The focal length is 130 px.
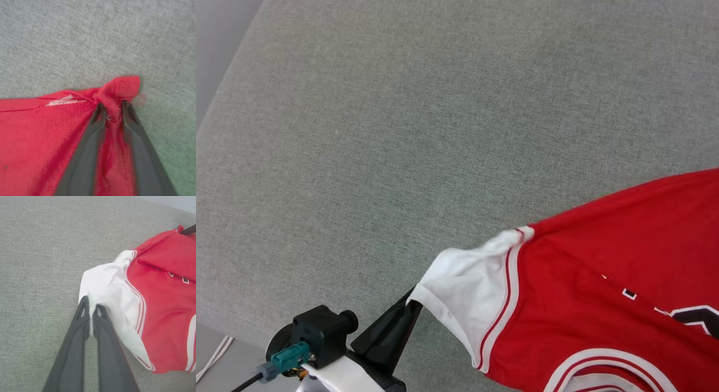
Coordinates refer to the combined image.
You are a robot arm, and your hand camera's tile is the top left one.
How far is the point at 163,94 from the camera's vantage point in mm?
85

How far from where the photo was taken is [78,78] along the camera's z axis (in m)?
0.094

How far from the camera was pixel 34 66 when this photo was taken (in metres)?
0.099

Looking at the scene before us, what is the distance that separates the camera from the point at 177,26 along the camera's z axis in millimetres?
81

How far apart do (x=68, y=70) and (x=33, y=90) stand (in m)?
0.030

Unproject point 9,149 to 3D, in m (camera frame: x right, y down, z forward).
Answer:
(-0.065, 0.037, 0.103)

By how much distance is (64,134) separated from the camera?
0.312ft

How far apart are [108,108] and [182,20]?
2.95 inches

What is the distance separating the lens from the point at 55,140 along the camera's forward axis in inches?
3.79

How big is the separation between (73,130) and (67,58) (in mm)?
50

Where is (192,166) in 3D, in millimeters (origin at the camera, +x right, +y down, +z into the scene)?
(66, 48, 85)

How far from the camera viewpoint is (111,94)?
0.089 meters

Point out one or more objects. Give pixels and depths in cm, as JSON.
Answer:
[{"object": "garment", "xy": [6, 136], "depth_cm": 10.3}]

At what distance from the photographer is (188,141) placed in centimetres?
8.4

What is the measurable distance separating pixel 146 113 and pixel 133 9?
0.229 ft
